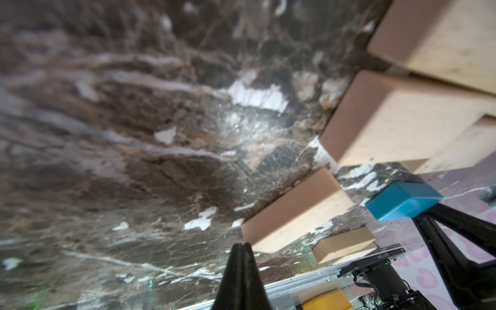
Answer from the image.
(1) The small tan block at (341, 244): still ahead of the fingertips after they advance 3 centimeters in the direction they face? Yes or no?
Solution: yes
(2) Looking at the image, does the small tan block at (341, 244) sit to the right of the end effector? Yes or no?
Solution: yes
